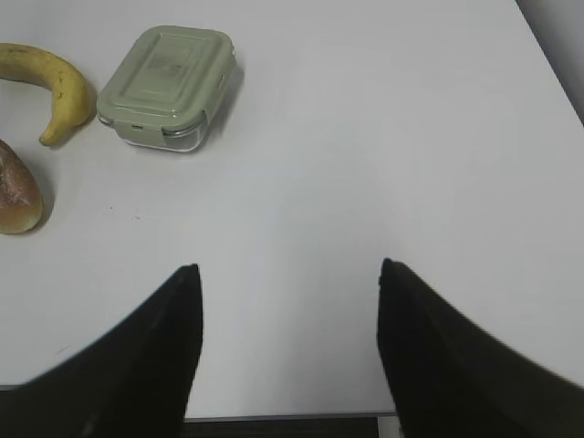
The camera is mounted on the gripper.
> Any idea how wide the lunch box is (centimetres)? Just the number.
10.4
